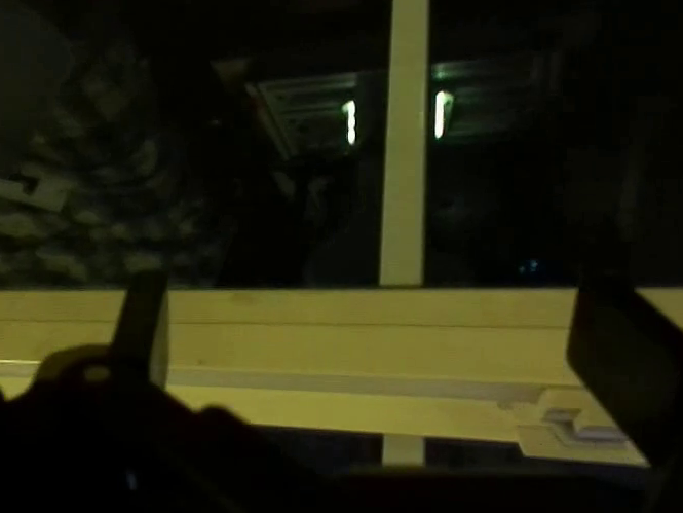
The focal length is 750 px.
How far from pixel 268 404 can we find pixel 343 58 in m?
0.157

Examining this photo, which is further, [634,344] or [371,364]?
[371,364]

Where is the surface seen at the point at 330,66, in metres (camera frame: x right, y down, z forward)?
(-0.006, -0.087, 0.343)

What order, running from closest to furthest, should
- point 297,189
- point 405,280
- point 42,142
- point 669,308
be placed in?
1. point 669,308
2. point 405,280
3. point 297,189
4. point 42,142

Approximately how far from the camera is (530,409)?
0.269 meters

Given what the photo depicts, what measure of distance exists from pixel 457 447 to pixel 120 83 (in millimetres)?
236

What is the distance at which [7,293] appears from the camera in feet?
1.019

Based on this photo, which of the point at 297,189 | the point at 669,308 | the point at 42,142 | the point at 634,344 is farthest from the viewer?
the point at 42,142

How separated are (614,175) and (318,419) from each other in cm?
14.7

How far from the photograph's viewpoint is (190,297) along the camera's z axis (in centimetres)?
29.1

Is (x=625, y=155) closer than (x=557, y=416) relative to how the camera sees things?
No

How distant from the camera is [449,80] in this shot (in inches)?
12.75

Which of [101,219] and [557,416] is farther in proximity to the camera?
[101,219]

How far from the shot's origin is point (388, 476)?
0.100m

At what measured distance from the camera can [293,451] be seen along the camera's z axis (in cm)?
30.6

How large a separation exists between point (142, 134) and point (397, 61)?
4.98 inches

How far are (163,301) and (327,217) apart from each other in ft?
0.572

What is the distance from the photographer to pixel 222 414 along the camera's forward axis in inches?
3.85

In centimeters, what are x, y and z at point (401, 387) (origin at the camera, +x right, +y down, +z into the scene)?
(2.0, 4.6, 27.5)

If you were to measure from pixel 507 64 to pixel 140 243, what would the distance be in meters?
0.176

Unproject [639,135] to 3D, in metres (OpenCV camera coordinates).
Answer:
(0.113, -0.047, 0.311)

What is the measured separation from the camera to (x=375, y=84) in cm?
33.1

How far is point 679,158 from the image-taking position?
1.004ft
